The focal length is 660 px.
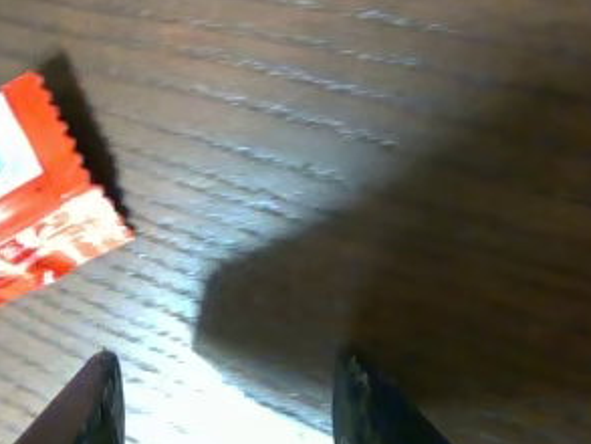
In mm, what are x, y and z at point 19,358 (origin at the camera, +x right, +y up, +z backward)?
(-53, -26, -123)

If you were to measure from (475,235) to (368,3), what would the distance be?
0.035 meters

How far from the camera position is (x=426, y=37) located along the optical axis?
3.51 inches

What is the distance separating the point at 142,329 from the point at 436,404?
49 millimetres

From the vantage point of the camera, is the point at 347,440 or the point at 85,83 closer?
the point at 347,440

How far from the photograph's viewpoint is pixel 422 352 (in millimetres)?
97

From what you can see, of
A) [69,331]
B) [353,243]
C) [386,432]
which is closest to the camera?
[386,432]

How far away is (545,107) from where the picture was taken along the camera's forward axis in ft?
0.283

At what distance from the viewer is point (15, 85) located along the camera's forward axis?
0.351 feet

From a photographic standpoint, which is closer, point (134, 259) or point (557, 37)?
point (557, 37)

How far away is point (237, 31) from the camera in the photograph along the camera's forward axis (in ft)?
0.322

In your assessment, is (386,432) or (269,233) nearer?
(386,432)

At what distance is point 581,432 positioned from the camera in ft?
0.302

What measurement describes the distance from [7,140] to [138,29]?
0.029 m

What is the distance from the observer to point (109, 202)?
10.6cm

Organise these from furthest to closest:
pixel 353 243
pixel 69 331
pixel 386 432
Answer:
1. pixel 69 331
2. pixel 353 243
3. pixel 386 432

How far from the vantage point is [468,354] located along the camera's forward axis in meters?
0.095

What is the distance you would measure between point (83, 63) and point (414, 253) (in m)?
0.063

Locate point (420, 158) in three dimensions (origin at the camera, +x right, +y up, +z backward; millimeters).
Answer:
(17, 9, -92)

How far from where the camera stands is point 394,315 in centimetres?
9.7

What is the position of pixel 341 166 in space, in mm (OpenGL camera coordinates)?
(6, 8, -96)

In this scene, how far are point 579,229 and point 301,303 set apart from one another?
0.039 meters

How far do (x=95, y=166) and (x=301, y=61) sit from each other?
0.134 ft
